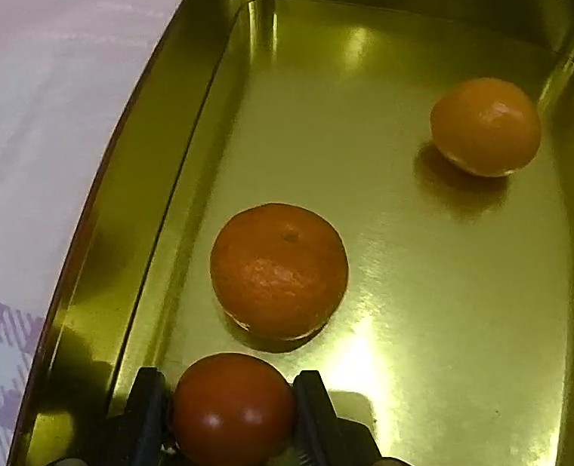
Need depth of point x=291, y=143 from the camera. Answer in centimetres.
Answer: The distance between the lens and point x=291, y=143 is 16.6 cm.
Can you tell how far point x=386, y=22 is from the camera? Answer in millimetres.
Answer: Along the camera's viewing axis, point x=386, y=22 is 198 mm out.
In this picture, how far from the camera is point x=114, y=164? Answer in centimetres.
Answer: Point x=114, y=164 sits 10.7 cm from the camera.
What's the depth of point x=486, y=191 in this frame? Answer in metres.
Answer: Relative to the camera, point x=486, y=191 sits at a depth of 0.157 m.
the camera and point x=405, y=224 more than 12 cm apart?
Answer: yes
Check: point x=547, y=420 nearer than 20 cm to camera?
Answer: yes
